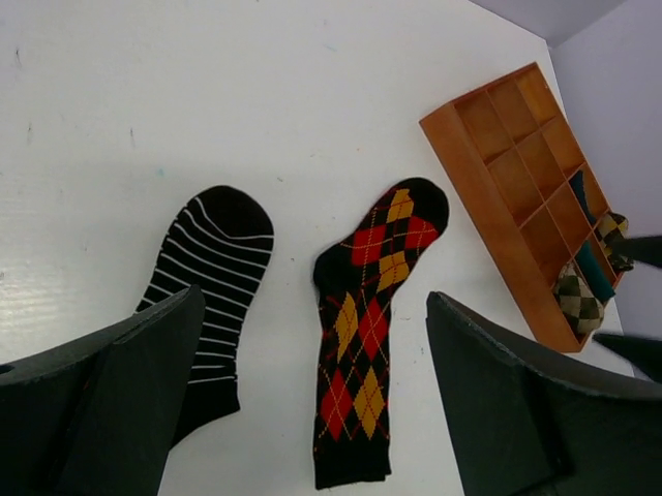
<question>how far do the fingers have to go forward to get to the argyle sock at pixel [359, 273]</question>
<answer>14.7 centimeters</answer>
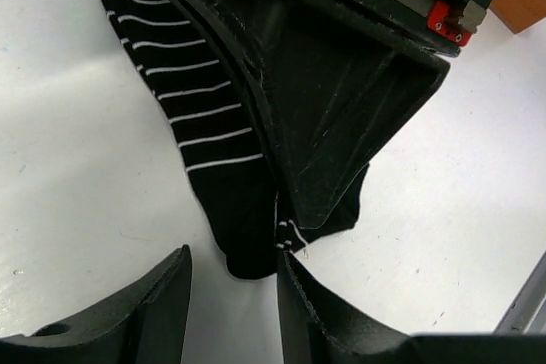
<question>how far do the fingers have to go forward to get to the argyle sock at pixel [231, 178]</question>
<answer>3.9 centimeters</answer>
